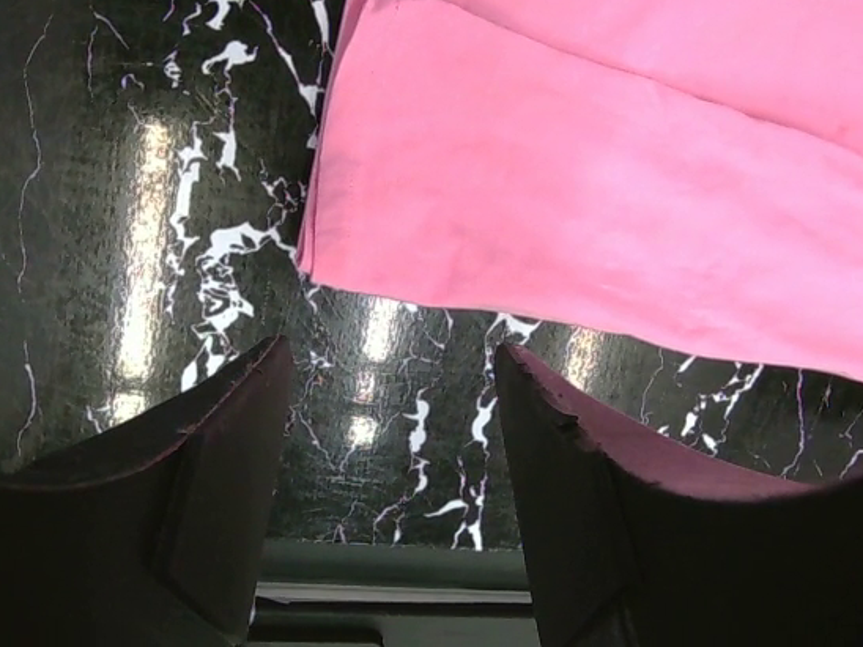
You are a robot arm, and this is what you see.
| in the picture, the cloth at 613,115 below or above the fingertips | Above. |
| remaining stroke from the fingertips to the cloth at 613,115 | 0.164 m. |
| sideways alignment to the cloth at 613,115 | Right by 0.101 m. |
